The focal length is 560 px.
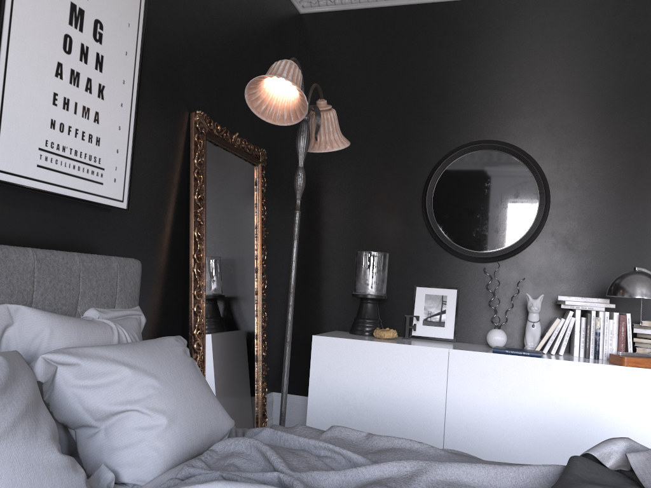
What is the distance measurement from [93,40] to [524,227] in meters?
3.06

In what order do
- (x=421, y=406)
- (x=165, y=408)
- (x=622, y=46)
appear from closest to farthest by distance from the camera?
(x=165, y=408), (x=421, y=406), (x=622, y=46)

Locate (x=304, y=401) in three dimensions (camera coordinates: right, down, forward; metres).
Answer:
(-0.17, 1.18, 4.53)

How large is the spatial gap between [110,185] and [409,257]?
8.06ft

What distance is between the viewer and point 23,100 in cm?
208

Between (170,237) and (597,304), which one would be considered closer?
(170,237)

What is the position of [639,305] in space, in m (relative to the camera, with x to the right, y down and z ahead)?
(2.16, 0.34, 3.87)

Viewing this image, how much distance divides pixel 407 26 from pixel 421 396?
113 inches

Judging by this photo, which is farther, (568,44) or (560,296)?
(568,44)

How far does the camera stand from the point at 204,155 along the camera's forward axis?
130 inches

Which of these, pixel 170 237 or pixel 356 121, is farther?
pixel 356 121

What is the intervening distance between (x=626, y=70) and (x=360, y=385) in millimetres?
2908

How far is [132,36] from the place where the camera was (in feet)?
8.71

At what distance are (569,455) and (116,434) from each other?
2720mm

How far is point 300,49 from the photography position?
4.78 metres

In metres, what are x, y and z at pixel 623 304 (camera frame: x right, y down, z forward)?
(2.07, 0.34, 3.90)

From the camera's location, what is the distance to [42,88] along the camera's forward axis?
7.10 ft

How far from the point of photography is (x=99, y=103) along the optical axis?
8.09 feet

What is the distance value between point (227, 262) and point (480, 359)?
1.71 m

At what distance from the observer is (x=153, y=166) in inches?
116

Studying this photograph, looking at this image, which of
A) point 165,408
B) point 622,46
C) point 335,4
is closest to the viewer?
point 165,408

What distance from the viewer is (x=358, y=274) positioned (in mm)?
4201

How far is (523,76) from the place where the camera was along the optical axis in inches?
166
